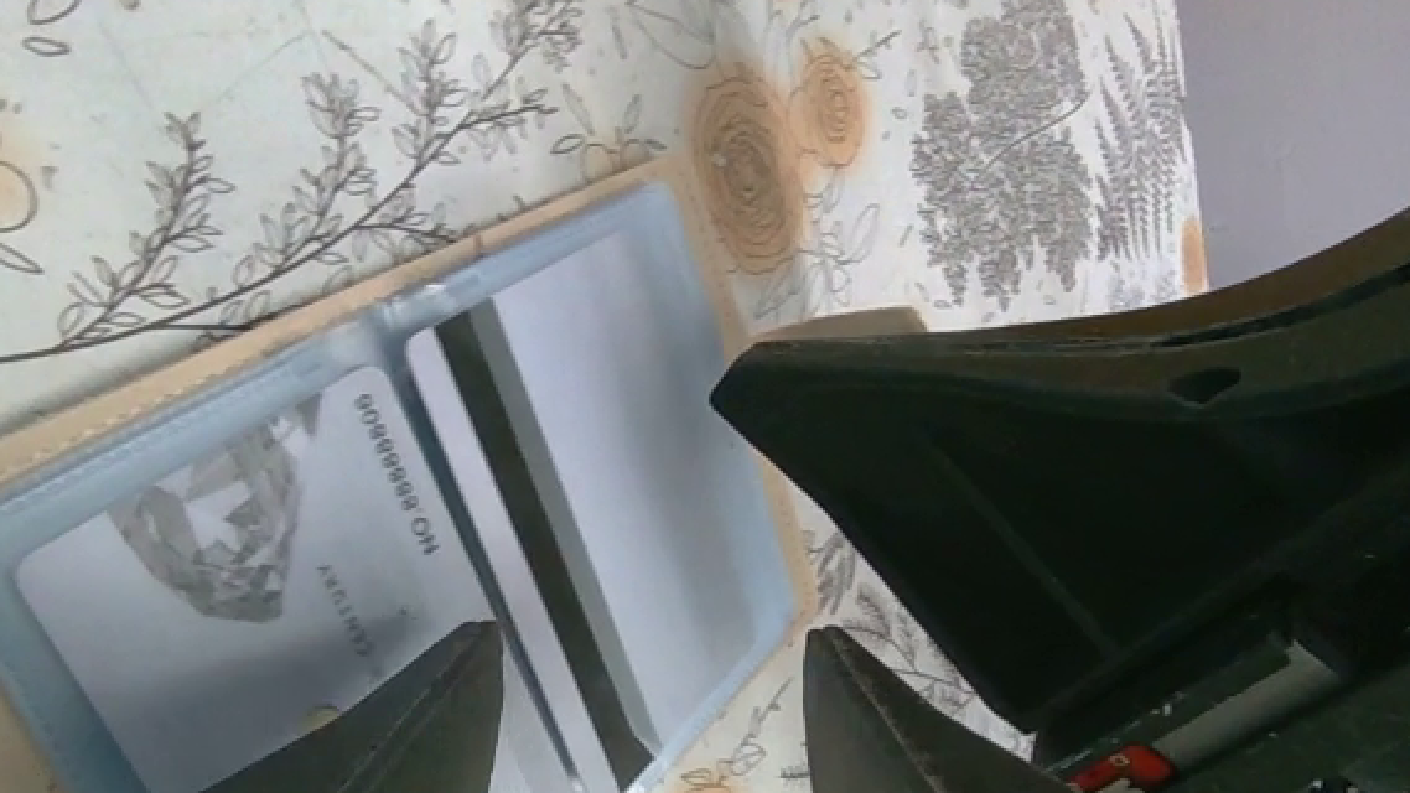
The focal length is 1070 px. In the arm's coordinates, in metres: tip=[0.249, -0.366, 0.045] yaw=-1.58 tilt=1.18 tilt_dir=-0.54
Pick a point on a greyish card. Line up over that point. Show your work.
Greyish card: at (251, 591)
Going straight down, the gripper lands at: (480, 633)
Offset right in the picture ≈ -0.043 m
Offset up in the picture ≈ 0.008 m
Picture right, in the arm's axes = (cos(yaw), sin(yaw)) = (cos(-1.58), sin(-1.58)) = (-0.009, -1.000)
Picture up, in the arm's axes = (-sin(yaw), cos(yaw)) = (1.000, -0.009)
Move = offset right × picture right + offset up × picture up = -0.043 × (-0.009, -1.000) + 0.008 × (1.000, -0.009) = (0.008, 0.043) m
Goal = tip + move = (0.249, -0.366) + (0.008, 0.043) = (0.257, -0.323) m
Distance to move = √(0.008² + 0.043²) = 0.044 m
Already lined up (within 0.02 m)? 0.044 ≥ 0.02, so no
